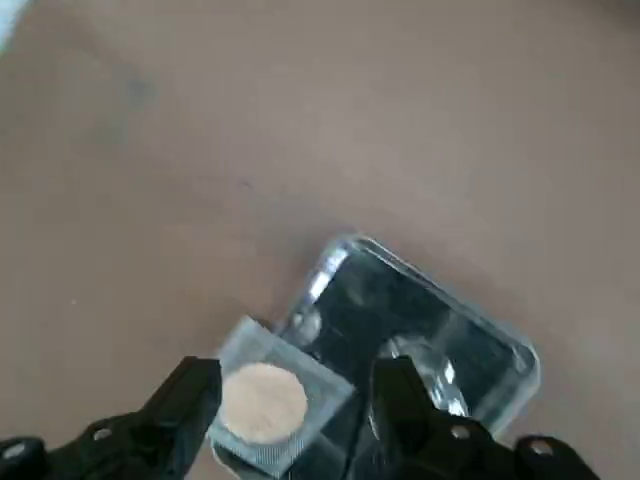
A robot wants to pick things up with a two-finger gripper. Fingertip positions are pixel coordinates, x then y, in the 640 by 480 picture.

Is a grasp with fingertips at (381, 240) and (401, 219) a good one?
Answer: No

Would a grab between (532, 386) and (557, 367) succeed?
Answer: No

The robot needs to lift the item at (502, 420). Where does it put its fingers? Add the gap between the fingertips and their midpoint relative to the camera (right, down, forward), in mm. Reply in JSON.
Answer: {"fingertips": [[441, 304], [465, 281]], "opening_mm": 29, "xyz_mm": [114, 43, 338]}

